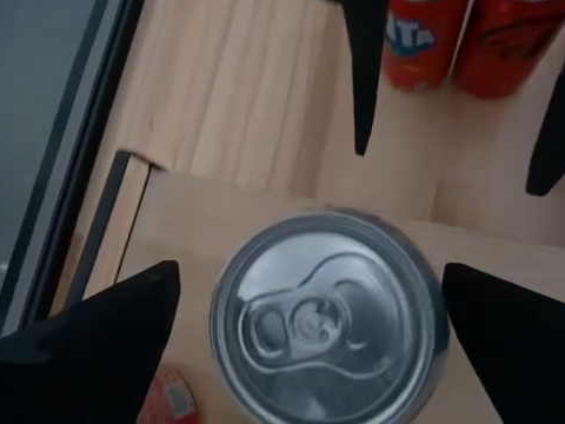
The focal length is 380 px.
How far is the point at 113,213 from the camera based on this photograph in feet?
0.774

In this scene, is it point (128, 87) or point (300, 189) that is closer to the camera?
point (300, 189)

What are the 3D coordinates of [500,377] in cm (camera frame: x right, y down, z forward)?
(4.9, 3.7, 8.4)

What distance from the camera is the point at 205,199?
0.806ft

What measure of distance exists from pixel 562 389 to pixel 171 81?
1.535ft

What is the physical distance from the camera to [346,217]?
0.319 ft

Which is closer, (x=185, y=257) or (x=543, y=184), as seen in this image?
(x=543, y=184)

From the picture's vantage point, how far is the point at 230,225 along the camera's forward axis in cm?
23.7

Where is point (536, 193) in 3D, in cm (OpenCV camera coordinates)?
(10.3, -0.7, 15.4)

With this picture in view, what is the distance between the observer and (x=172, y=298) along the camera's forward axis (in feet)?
0.333

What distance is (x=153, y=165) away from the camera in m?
0.258

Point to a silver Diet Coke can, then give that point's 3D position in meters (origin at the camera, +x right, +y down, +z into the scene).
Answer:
[327, 318], at (0.011, 0.026, 0.091)

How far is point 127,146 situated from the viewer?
0.450m

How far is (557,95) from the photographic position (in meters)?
0.156

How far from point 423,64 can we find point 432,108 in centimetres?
5.9

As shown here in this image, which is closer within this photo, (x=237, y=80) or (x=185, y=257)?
(x=185, y=257)

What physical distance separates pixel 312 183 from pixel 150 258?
18.9 centimetres

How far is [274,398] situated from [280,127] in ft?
1.122
